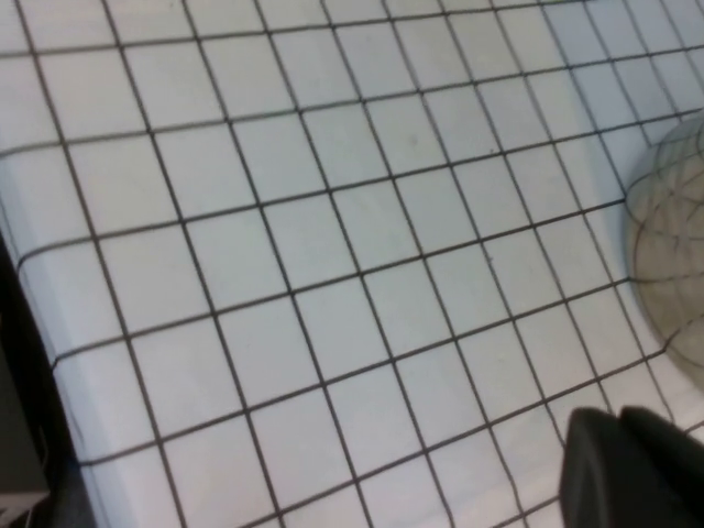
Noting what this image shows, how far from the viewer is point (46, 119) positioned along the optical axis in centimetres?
31.7

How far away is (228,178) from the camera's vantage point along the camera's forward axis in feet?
1.12

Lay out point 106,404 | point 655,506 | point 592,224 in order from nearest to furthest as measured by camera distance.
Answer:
1. point 655,506
2. point 106,404
3. point 592,224

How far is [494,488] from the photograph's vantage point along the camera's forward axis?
0.35 meters

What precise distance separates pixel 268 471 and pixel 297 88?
20.3cm

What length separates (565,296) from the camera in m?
0.40

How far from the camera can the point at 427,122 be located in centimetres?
39.3

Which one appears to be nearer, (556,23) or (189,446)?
(189,446)

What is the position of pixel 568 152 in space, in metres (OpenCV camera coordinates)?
(0.138, -0.080, 0.426)

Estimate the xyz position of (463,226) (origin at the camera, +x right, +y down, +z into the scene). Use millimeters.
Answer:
(65, -30, 383)

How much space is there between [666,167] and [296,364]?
9.83 inches

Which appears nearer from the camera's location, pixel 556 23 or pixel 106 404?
pixel 106 404

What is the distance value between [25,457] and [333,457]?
13.7 cm

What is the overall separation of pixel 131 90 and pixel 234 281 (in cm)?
10.9

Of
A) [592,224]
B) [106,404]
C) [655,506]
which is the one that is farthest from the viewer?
[592,224]

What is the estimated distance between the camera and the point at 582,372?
0.39m

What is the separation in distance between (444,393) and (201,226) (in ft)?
0.50

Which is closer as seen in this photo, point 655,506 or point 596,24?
point 655,506

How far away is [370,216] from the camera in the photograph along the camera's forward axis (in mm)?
364

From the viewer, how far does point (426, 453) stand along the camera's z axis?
0.34 m

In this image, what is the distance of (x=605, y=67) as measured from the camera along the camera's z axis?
1.500 feet

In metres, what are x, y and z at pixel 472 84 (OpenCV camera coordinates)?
(0.075, -0.120, 0.413)

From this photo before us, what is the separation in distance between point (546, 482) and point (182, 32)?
1.008ft
